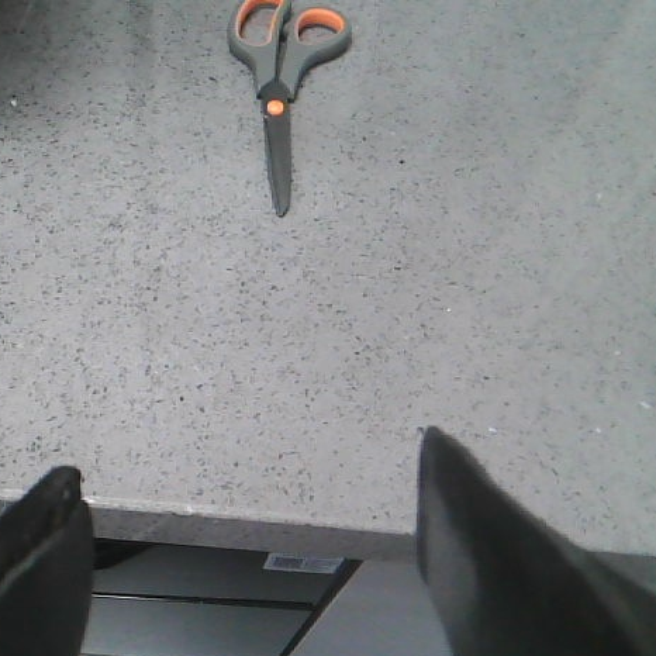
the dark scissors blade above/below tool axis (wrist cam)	Up 0.02 metres.
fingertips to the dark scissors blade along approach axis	0.30 metres.
